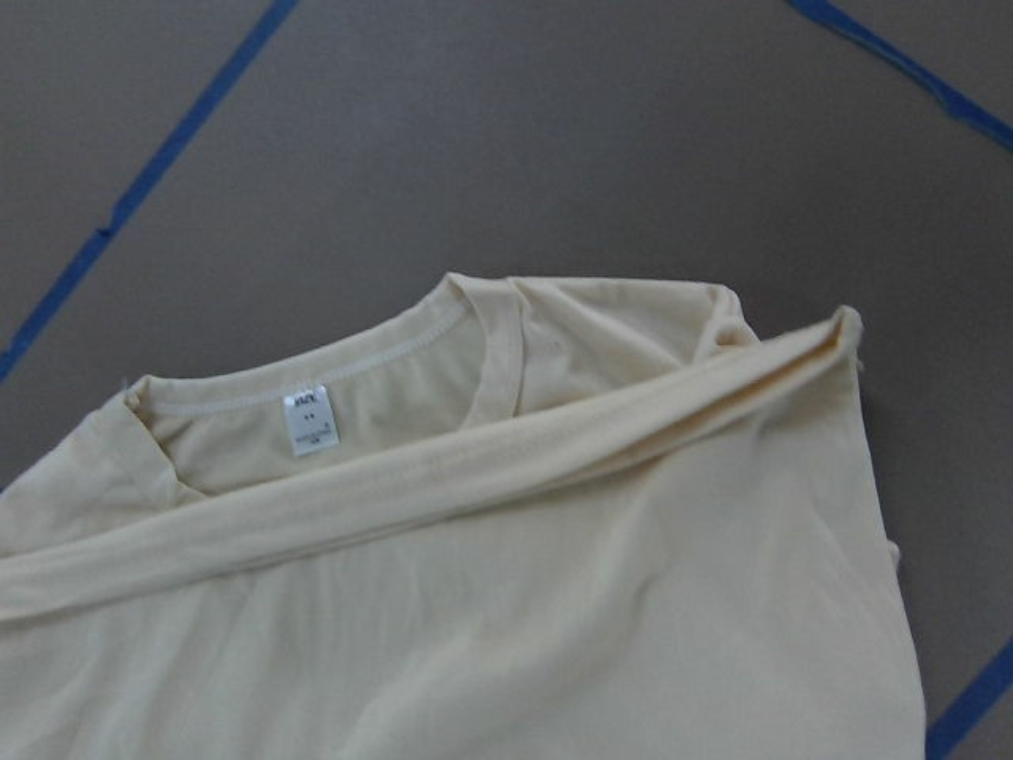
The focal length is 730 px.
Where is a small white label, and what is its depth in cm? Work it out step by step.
Pixel: (307, 407)
Edge pixels: (302, 390), (317, 450)
Size in the image = √((317 − 302)² + (450 − 390)²) = 62 px
Real size ≈ 2.7 cm
Depth = focal length × real size / size in the image = 730 × 2.7 / 62 = 31.8 cm
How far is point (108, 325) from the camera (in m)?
0.337
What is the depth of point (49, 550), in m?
0.329
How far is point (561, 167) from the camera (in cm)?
30.8
